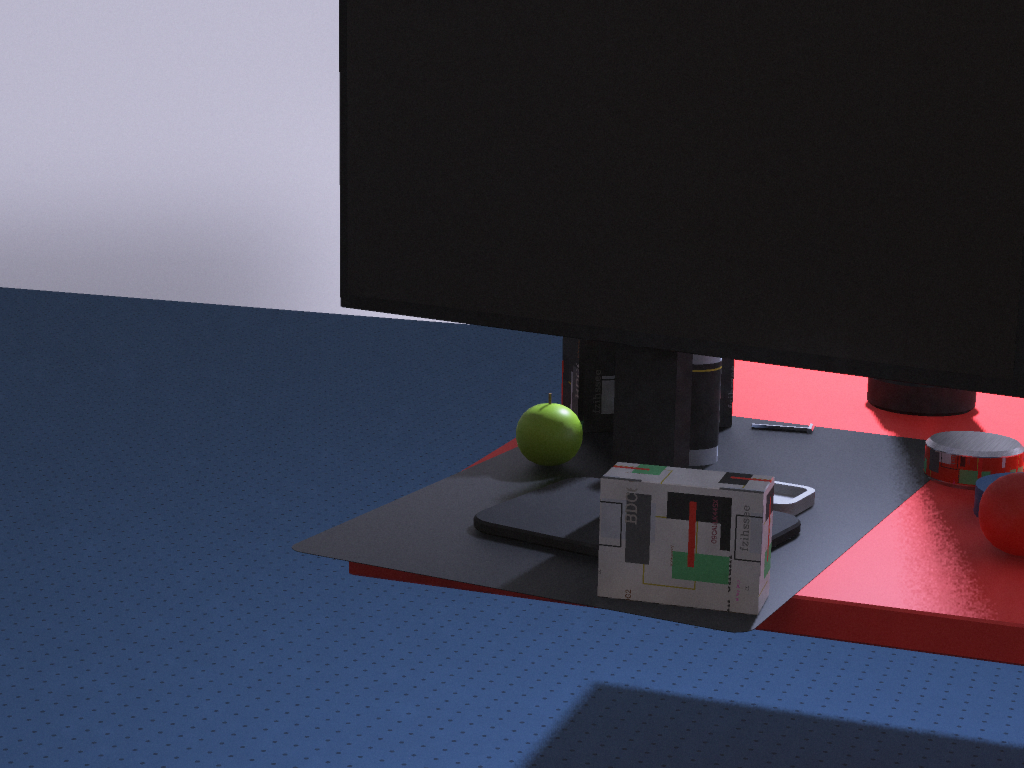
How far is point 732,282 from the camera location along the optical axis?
4.176ft

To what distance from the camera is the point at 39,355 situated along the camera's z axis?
5.660 meters

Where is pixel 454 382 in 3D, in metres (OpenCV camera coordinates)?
(-0.178, -0.005, 5.339)

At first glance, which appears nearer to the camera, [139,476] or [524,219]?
[524,219]

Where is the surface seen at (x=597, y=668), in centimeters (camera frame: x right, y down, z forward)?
(14.8, 49.1, 298.0)

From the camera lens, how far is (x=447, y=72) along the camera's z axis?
1388 mm

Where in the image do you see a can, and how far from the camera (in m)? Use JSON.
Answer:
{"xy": [970, 457], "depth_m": 1.484}

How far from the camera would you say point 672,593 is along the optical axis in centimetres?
117.9

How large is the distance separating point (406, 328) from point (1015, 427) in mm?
4629

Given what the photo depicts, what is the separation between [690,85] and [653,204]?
0.093 metres

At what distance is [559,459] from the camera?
5.029ft

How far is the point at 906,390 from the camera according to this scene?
1.777 m

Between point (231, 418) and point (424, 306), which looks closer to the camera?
point (424, 306)

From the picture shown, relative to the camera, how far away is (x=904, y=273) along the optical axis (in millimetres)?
1196

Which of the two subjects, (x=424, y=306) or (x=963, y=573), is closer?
(x=963, y=573)

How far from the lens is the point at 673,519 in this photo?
1.169 m

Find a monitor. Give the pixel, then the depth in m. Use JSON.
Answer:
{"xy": [691, 195], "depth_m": 1.281}

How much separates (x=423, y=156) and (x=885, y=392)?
62.7 cm

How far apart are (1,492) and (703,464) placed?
110.95 inches
